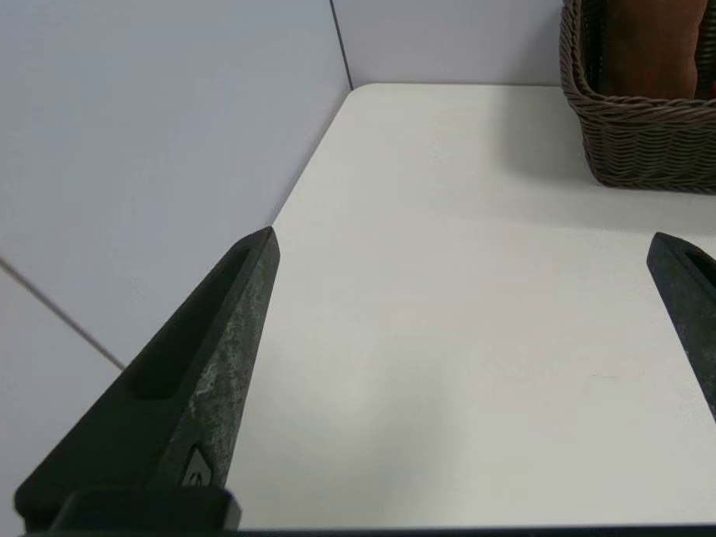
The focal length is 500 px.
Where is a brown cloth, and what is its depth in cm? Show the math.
Pixel: (657, 7)
Endpoints: (605, 33), (696, 39)
Span in pixels = √((696 − 605)² + (39 − 33)²) = 91 px
True span ≈ 7.0 cm
Depth = focal length × true span / span in pixels = 500 × 7.0 / 91 = 38.5 cm
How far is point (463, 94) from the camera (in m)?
0.540
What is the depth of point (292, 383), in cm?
32.9
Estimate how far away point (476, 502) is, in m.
0.267
